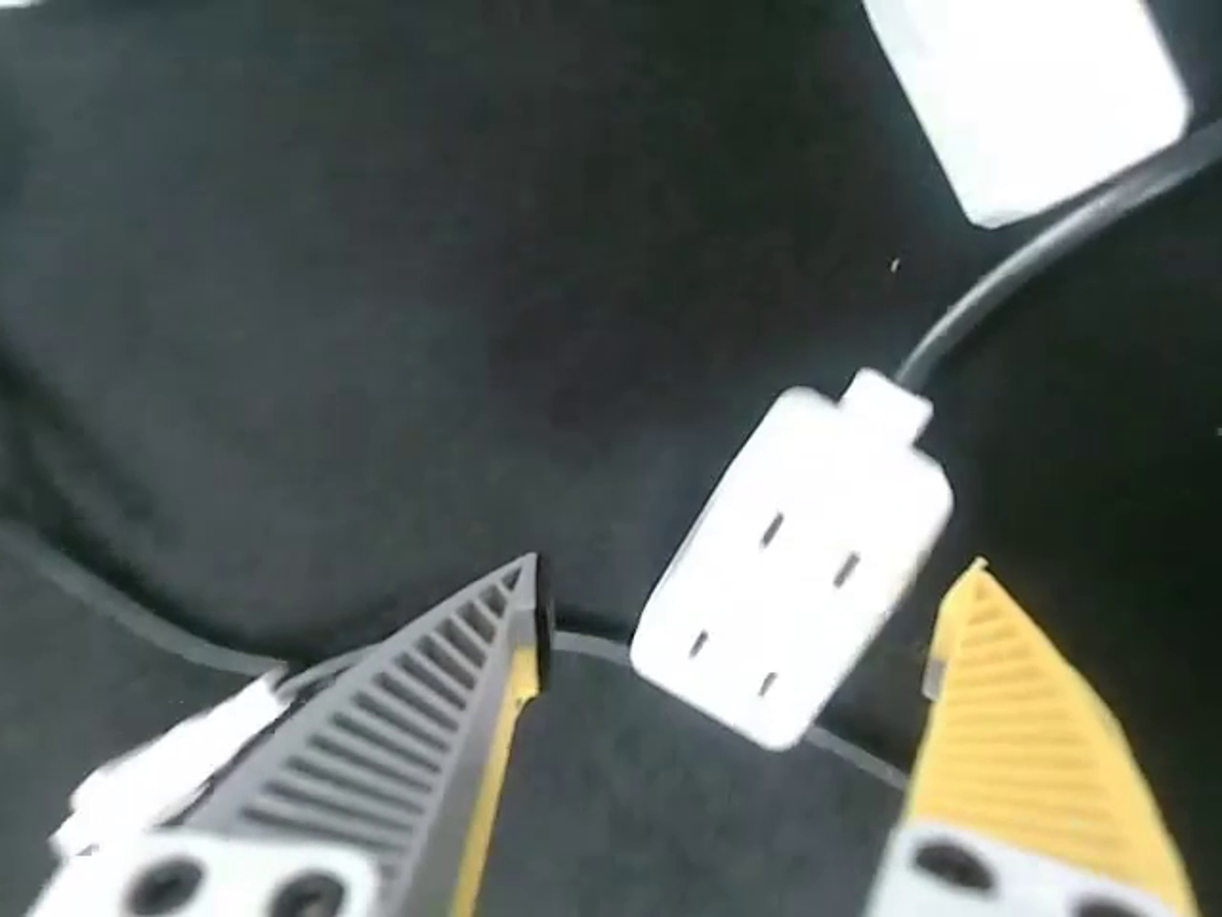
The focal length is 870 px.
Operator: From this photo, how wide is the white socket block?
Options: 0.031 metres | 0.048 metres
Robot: 0.031 metres
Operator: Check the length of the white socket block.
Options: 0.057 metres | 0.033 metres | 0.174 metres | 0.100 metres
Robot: 0.057 metres
